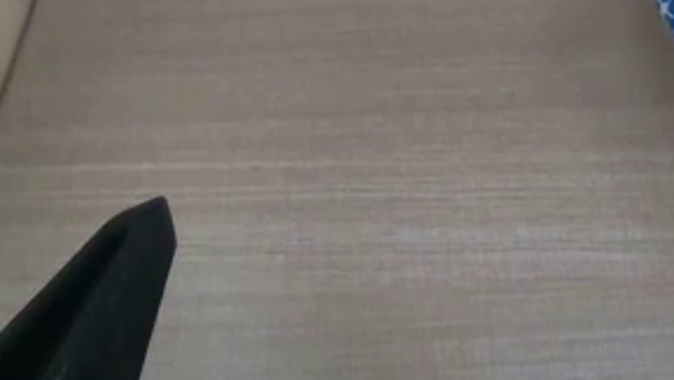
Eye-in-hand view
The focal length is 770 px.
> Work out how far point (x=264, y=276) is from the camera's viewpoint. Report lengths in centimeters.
33.1 cm.
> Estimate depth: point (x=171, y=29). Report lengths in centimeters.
43.0 cm.
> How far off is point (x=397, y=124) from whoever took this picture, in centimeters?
38.0 cm.
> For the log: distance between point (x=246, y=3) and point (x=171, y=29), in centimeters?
4.4 cm.
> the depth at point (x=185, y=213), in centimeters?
35.3 cm.
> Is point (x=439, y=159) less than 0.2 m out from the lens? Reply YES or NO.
NO.
